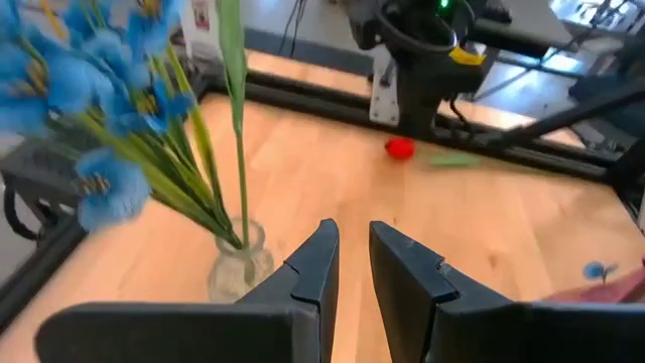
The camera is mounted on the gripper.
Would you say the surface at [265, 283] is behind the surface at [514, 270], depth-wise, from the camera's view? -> No
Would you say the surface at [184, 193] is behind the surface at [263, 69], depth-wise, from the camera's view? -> No
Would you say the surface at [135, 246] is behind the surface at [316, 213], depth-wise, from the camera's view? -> No
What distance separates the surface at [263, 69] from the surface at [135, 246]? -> 43 cm
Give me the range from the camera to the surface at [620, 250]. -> 46 cm
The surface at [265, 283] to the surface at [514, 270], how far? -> 43 cm
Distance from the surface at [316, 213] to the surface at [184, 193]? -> 25 cm
